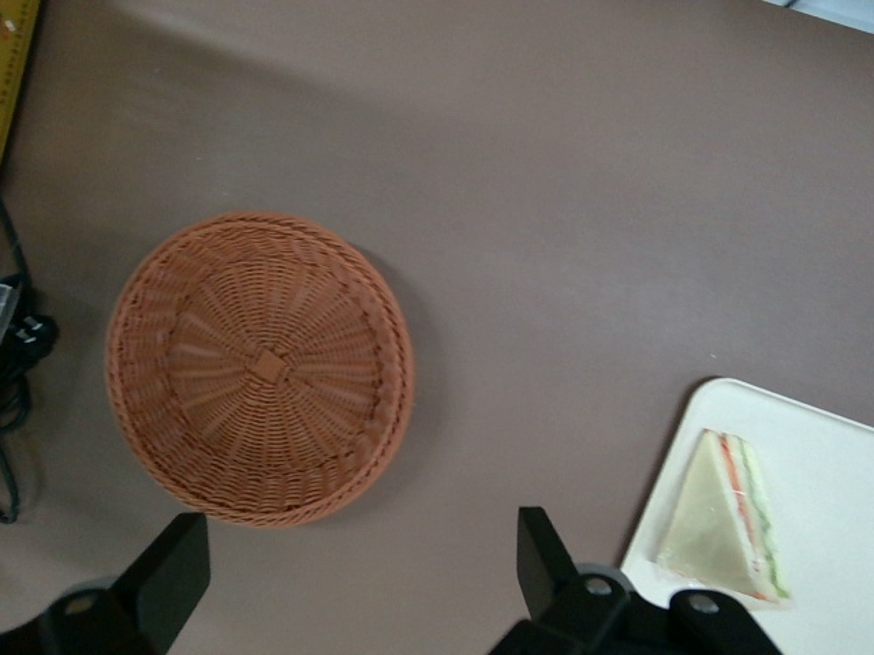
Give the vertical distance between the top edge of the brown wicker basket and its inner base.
45 mm
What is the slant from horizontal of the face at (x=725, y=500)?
1°
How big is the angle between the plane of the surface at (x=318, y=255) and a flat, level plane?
59°
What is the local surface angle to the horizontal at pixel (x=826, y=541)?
0°
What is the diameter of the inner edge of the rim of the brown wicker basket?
276 mm
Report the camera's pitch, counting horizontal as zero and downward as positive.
84°
